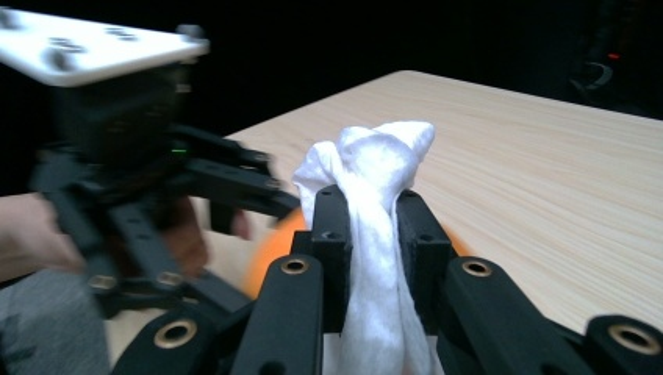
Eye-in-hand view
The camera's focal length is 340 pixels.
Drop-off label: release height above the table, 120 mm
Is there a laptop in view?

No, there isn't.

Relative to the camera, is the white wipe at (376,194) nearer than the surface at (103,221)?

Yes.

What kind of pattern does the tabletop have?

The tabletop has a light wood-grain pattern.

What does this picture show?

A black gripper holds a crumpled white cloth or wipe in front of a rounded orange object at a pale table, with a second, blurry black gripper and part of a hand on the left.

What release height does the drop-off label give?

The label gives a release height of 120 mm.

